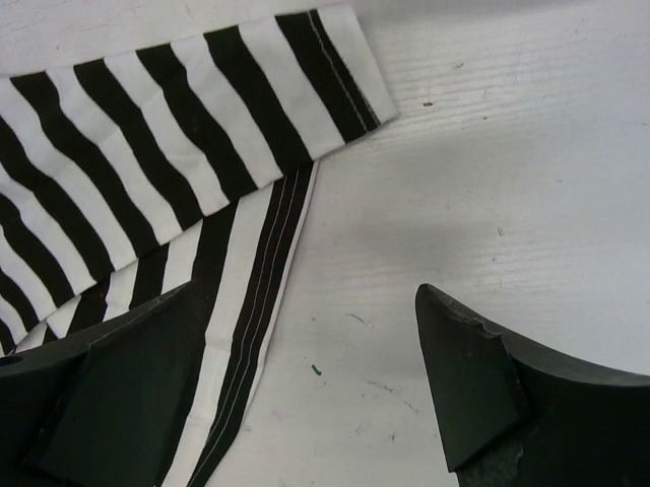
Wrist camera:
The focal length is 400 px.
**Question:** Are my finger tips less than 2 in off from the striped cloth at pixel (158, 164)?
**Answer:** no

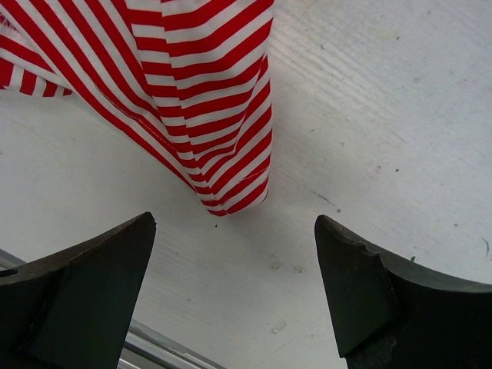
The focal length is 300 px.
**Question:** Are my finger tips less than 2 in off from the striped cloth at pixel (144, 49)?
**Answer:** no

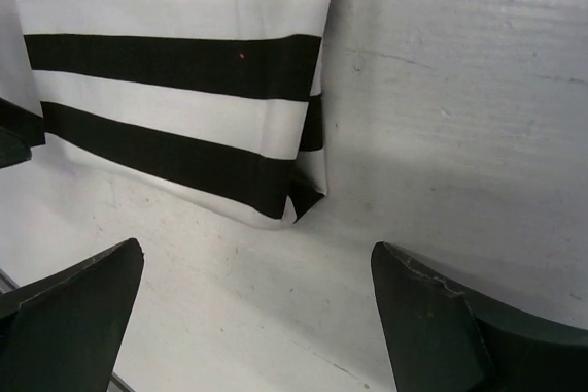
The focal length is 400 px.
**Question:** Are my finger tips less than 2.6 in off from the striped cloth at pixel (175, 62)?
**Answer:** no

